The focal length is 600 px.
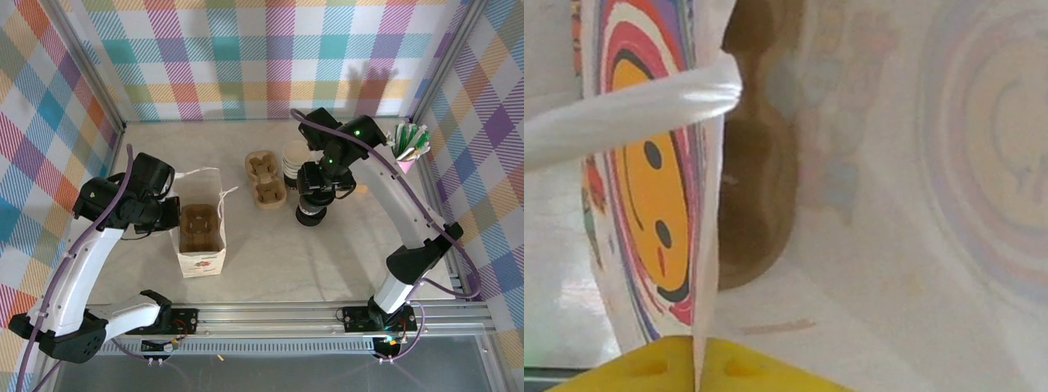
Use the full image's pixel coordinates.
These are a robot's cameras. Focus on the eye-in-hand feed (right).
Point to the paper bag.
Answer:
[647,188]

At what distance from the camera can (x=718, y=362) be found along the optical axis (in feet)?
0.27

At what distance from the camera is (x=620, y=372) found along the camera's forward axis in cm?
7.7

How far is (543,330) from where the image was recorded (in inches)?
13.79

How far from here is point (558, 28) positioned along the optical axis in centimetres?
32.1

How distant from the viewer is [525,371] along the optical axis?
0.35 m

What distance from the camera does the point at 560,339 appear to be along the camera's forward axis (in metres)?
0.35

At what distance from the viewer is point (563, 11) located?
0.32 metres

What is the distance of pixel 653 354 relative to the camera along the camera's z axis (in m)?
0.08
